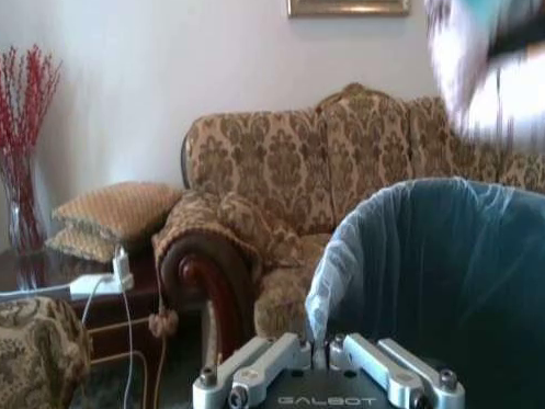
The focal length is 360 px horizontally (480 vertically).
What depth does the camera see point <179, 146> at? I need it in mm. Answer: roughly 2071 millimeters
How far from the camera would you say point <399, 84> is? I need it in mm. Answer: roughly 2291 millimeters
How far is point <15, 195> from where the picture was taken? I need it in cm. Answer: roughly 174.5 centimeters
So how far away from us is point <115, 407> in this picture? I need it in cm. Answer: roughly 144.7 centimeters
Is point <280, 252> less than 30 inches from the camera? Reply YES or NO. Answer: NO
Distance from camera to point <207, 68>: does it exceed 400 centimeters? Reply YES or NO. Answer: NO
